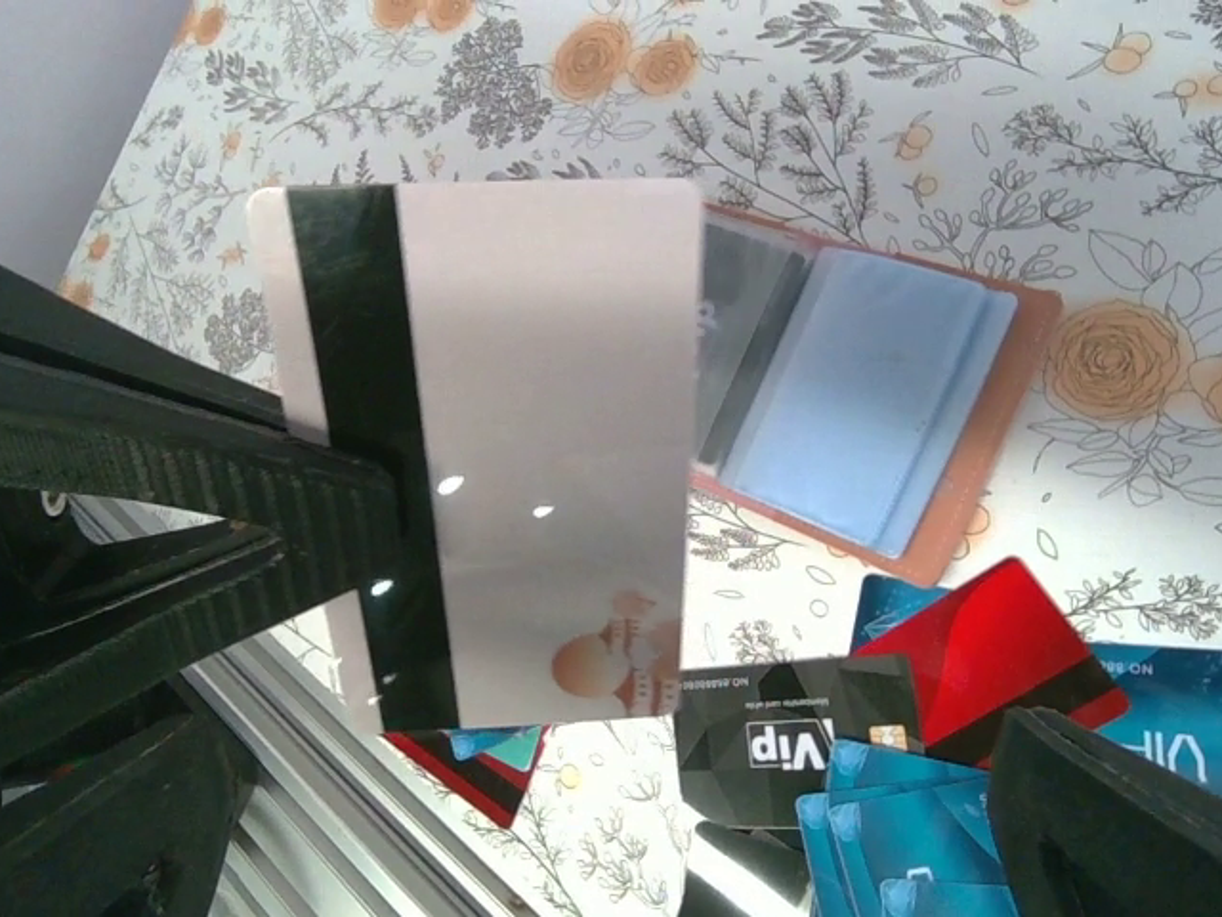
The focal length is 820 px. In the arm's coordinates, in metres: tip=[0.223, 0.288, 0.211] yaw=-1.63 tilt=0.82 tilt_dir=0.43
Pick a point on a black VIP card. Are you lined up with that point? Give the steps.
Black VIP card: at (762, 715)
Where the gripper would land, going straight down: (903, 710)
Gap right in the picture ≈ -0.047 m
Gap up in the picture ≈ -0.003 m
Picture right, in the arm's axes = (cos(yaw), sin(yaw)) = (cos(-1.63), sin(-1.63)) = (-0.059, -0.998)
Picture up, in the arm's axes = (-sin(yaw), cos(yaw)) = (0.998, -0.059)
Move = gap right · picture right + gap up · picture up = -0.047 · (-0.059, -0.998) + (-0.003) · (0.998, -0.059) = (0.000, 0.047) m
Target = tip + move = (0.223, 0.288) + (0.000, 0.047) = (0.223, 0.335) m
Length of the move = √(0.000² + 0.047²) = 0.047 m
Lined up (within 0.02 m)? 0.047 ≥ 0.02, so no
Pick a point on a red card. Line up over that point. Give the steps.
Red card: at (999, 654)
Where the gripper would land, going straight down: (903, 710)
Gap right in the picture ≈ 0.030 m
Gap up in the picture ≈ 0.017 m
Picture right, in the arm's axes = (cos(yaw), sin(yaw)) = (cos(-1.63), sin(-1.63)) = (-0.059, -0.998)
Picture up, in the arm's axes = (-sin(yaw), cos(yaw)) = (0.998, -0.059)
Move = gap right · picture right + gap up · picture up = 0.030 · (-0.059, -0.998) + 0.017 · (0.998, -0.059) = (0.015, -0.031) m
Target = tip + move = (0.223, 0.288) + (0.015, -0.031) = (0.238, 0.257) m
Length of the move = √(0.015² + (-0.031)²) = 0.034 m
Lined up before moving (within 0.02 m)? 0.034 ≥ 0.02, so no
